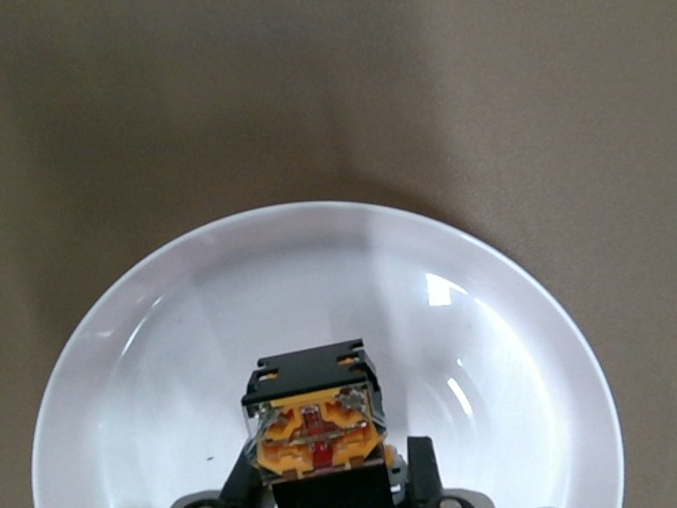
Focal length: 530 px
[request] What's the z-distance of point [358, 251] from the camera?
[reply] 16.3 cm.
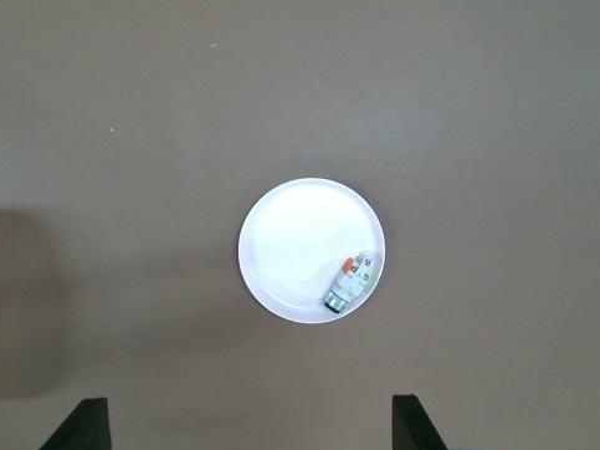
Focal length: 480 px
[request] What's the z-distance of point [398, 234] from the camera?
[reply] 62.3 cm.
